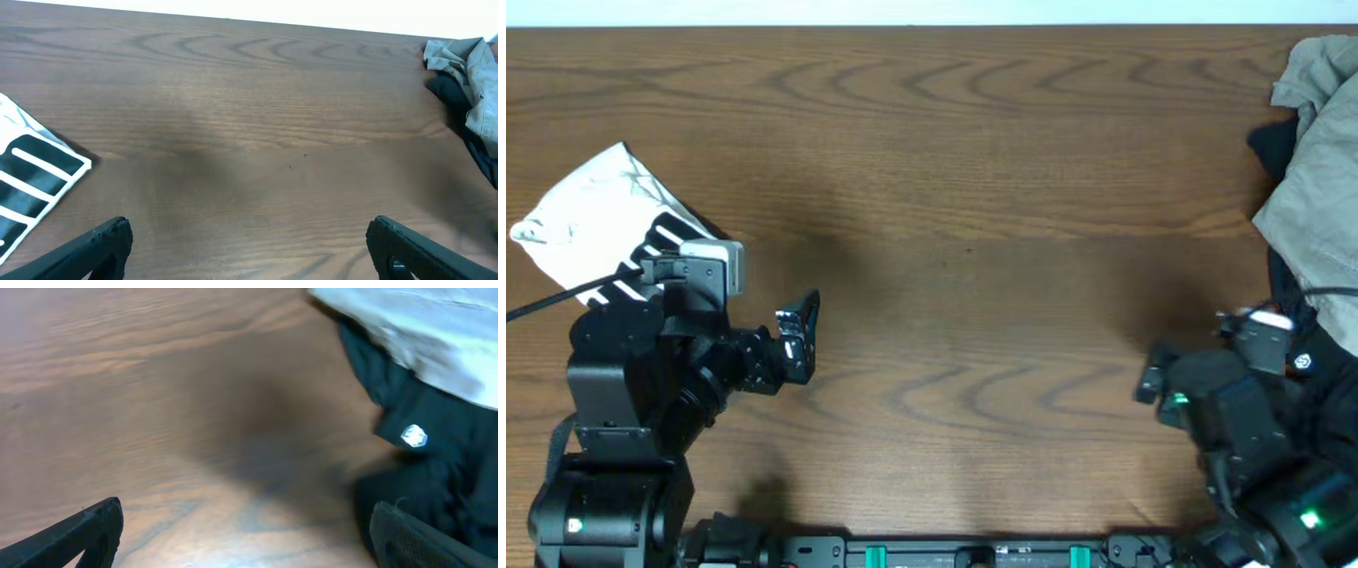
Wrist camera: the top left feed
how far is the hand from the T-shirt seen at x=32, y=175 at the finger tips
about 31.1 cm

